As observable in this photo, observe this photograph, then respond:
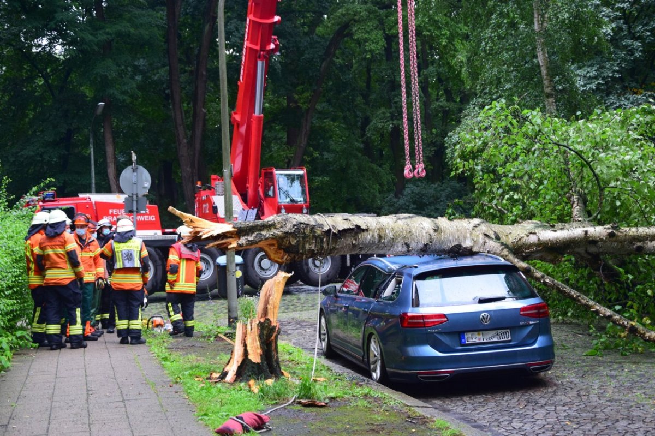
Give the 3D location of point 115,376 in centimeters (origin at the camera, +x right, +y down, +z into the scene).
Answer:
(-232, 174, 856)

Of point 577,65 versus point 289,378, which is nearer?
point 289,378

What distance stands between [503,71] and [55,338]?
1417cm

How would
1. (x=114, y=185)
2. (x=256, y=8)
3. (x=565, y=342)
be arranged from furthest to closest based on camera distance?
1. (x=114, y=185)
2. (x=256, y=8)
3. (x=565, y=342)

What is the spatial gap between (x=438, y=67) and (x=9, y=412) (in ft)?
104

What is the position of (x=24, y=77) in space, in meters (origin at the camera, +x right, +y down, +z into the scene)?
(-13.31, -6.17, 34.31)

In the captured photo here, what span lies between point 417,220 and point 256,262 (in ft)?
39.4

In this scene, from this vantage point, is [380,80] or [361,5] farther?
[380,80]

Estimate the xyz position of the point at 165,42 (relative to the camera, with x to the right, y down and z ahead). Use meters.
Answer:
(-7.05, -7.65, 33.97)

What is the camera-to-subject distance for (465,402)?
792 centimetres

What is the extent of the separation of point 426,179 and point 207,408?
32043 mm

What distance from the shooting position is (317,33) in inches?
1457

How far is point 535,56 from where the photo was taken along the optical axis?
2045 centimetres

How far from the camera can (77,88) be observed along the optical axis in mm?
33781

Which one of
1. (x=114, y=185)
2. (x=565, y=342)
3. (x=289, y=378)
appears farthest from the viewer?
(x=114, y=185)

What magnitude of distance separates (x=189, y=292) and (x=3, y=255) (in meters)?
3.38

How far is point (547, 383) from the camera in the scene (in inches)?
336

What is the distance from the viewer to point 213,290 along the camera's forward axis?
2023 cm

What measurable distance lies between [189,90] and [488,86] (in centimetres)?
1667

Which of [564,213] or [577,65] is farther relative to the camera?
[577,65]

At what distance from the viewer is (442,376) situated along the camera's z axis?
7926 millimetres

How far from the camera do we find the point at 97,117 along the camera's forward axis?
108ft

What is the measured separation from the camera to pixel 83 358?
9992 mm
